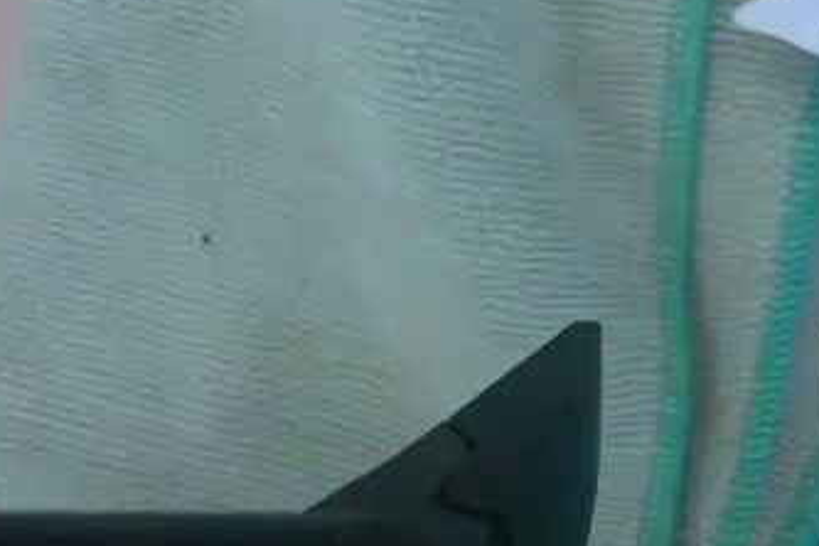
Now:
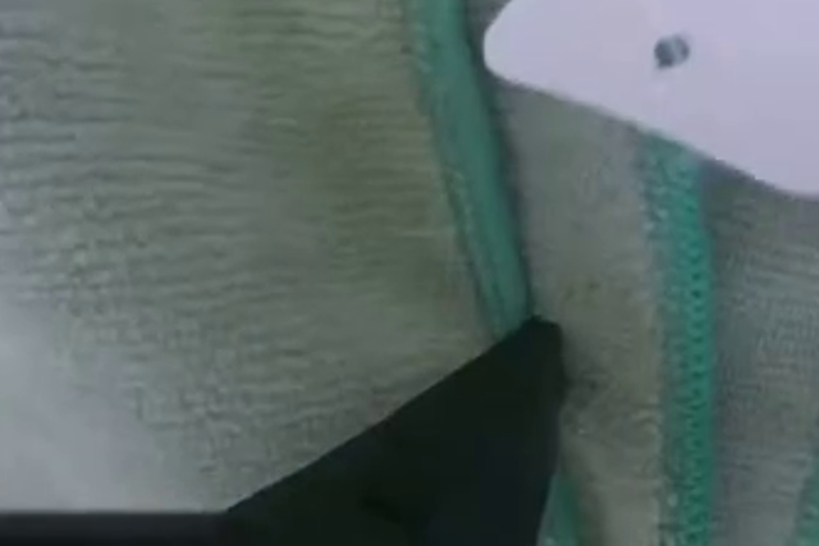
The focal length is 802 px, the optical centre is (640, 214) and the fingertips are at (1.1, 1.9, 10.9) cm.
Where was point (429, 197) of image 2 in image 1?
[645, 133]
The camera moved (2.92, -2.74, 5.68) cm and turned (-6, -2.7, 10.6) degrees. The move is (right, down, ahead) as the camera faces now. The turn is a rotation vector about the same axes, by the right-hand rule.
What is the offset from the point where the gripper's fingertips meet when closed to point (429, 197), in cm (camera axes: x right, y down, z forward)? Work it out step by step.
Same point in image 1: (645, 133)
Lens distortion: small
With the camera's turn undone = (645, 133) rotated by (6, 2.7, -10.6) degrees = (660, 44)
Shift in x = 660 - 429 = 231 px
Pixels from centre = 660 - 640 = 20 px
Depth = (focal length · move right - pixels from centre · move ahead) / shift = (802 · 2.92 - 20 · 5.68) / 231 = (2341.84 - 113.6) / 231 = 2228.24 / 231 = 9.6 cm
Right of the camera = (x - centre x) · depth / focal length = (429 - 640) · 9.6 / 802 = -2.5 cm
Down from the camera = (y - centre y) · depth / focal length = (197 - 214) · 9.6 / 802 = -0.2 cm
From the fingertips = (right, down, depth) - fingertips = (-2.5, -0.2, 9.6) - (1.1, 1.9, 10.9) = (-3.6, -2.1, -1.3) cm
Between the fingers? no
